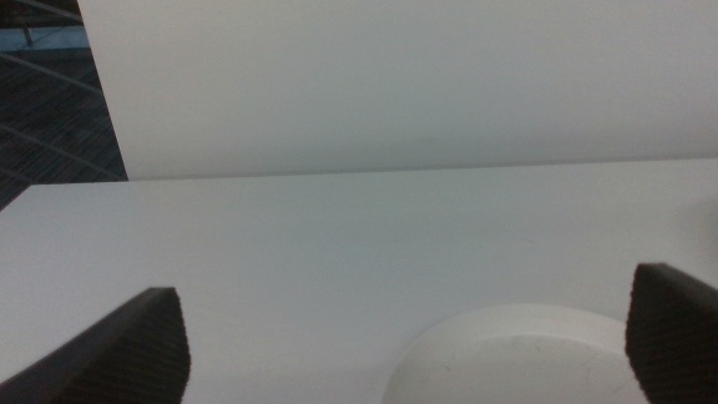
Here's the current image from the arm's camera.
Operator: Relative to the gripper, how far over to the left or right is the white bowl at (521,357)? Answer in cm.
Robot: It comes to 8.2 centimetres right.
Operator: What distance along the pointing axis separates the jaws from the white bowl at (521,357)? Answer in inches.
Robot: Around 7.3 inches forward.
